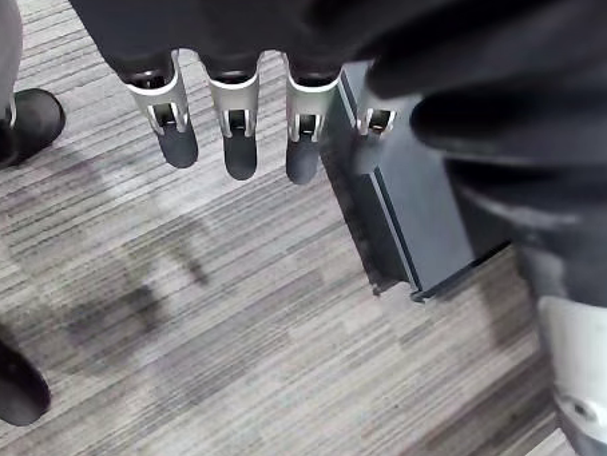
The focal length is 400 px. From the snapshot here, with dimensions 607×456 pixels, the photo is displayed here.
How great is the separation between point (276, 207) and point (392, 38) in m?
0.556

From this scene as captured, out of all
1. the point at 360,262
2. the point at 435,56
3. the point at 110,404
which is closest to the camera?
the point at 435,56

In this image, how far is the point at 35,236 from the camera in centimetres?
50.8

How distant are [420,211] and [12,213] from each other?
0.520 metres

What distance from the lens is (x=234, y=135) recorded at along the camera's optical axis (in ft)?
0.517

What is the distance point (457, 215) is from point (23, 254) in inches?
22.63

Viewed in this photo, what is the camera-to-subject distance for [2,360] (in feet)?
1.602

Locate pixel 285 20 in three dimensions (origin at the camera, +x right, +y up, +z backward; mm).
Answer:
(-3, 36, -75)

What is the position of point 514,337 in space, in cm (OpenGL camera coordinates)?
(42.6, -22.3, -82.3)

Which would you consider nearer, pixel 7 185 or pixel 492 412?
pixel 7 185

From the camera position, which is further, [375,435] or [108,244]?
[375,435]

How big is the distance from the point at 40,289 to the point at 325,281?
1.338 ft

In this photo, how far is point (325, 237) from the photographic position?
25.82 inches

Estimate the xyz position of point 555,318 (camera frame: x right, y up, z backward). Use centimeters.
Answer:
(5.3, -1.9, -8.6)

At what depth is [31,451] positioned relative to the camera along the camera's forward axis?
1.698ft

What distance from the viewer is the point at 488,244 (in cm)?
59.7

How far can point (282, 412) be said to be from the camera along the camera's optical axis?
2.119ft

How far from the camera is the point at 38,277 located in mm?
511

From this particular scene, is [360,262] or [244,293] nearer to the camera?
[244,293]

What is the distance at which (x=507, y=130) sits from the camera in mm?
64

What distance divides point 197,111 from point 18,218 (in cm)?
26.8

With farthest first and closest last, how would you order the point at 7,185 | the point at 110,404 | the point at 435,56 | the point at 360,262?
the point at 360,262
the point at 110,404
the point at 7,185
the point at 435,56

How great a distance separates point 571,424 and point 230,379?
1.877ft
